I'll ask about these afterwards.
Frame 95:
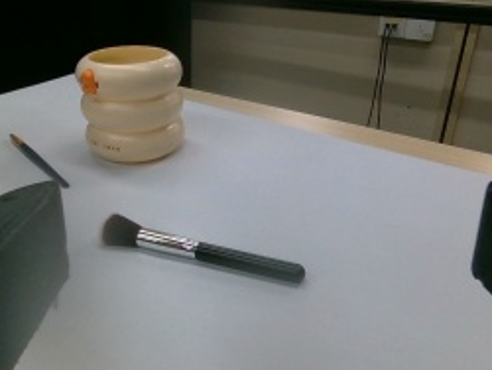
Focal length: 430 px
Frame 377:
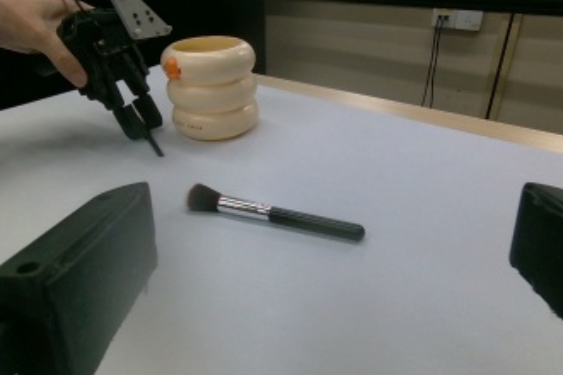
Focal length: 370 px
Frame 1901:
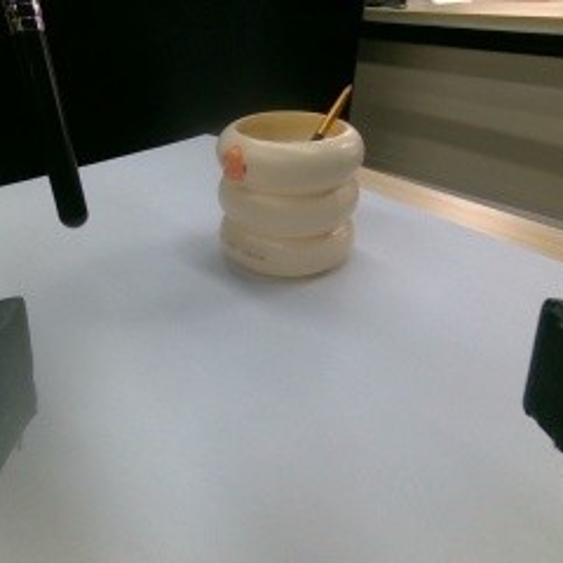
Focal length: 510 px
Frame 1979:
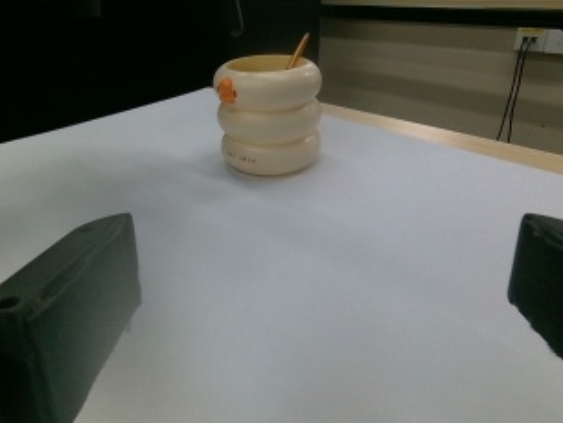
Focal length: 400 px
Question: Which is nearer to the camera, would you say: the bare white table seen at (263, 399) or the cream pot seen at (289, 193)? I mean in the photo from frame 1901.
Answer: The bare white table

